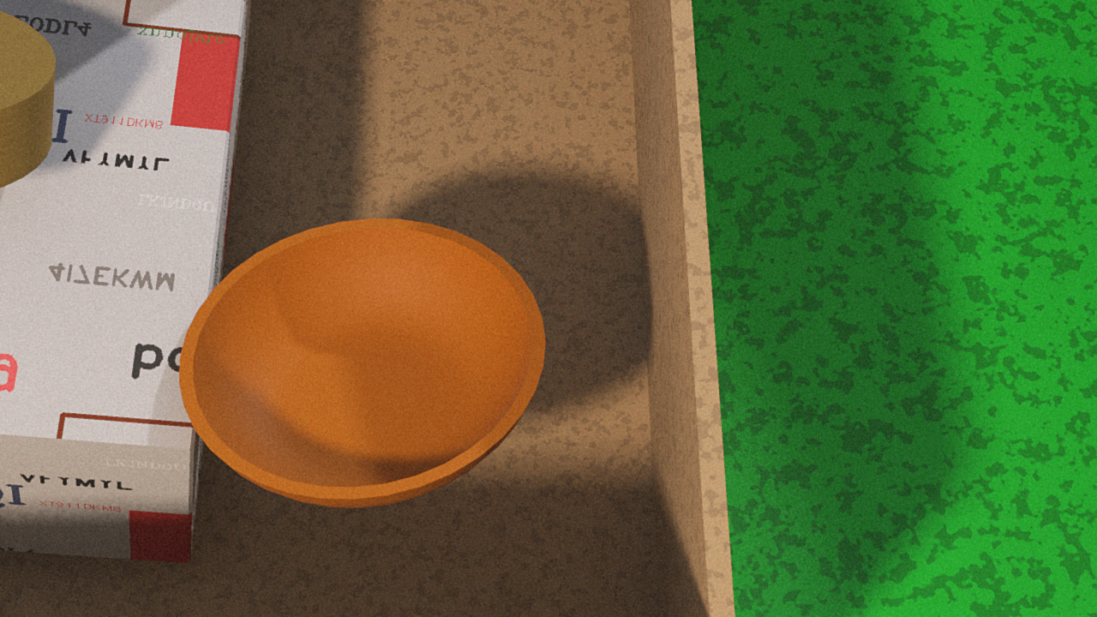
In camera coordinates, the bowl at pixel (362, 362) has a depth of 16.9in.
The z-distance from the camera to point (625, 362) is 19.5in.
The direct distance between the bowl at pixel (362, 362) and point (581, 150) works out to 4.9in.
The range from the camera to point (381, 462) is 16.2in.
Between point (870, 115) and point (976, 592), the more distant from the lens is point (870, 115).
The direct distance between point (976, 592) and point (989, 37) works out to 6.9in.
